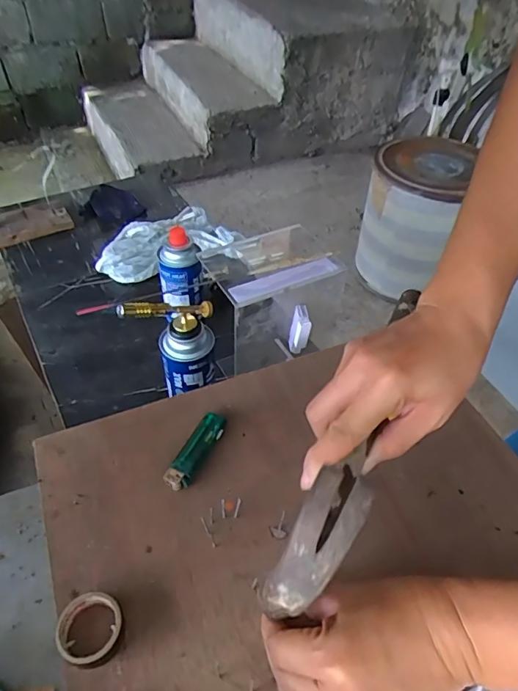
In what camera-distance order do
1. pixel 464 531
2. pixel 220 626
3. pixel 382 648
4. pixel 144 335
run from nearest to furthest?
pixel 382 648 → pixel 220 626 → pixel 464 531 → pixel 144 335

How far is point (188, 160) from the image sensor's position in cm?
224.0

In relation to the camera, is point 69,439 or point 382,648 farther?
point 69,439

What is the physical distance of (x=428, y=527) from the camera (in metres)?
0.412

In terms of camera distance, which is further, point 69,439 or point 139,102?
point 139,102

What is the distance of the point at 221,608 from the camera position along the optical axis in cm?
35.9

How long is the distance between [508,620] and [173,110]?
8.979 feet

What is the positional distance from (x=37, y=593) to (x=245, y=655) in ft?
0.565

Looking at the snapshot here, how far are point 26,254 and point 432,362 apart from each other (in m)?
0.840

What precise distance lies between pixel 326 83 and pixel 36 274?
6.378 ft

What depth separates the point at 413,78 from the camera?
2358 mm

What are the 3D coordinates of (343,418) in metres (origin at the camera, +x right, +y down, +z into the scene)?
(0.057, 0.049, 0.322)

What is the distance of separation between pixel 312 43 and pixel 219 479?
226.0 cm

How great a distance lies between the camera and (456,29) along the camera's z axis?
80.07 inches

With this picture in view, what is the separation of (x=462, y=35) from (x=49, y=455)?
2337 millimetres

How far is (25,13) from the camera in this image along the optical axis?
2.170 metres

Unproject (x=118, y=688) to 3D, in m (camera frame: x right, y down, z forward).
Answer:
(-0.095, 0.232, 0.324)

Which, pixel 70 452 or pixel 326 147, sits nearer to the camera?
pixel 70 452

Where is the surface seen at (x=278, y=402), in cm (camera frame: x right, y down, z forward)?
(2.0, 5.8, 48.5)

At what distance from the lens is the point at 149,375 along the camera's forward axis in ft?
2.439

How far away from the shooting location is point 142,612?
13.99 inches

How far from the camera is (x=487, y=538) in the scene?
40.7 centimetres

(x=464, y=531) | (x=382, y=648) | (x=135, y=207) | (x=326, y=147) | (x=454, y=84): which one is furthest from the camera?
(x=326, y=147)
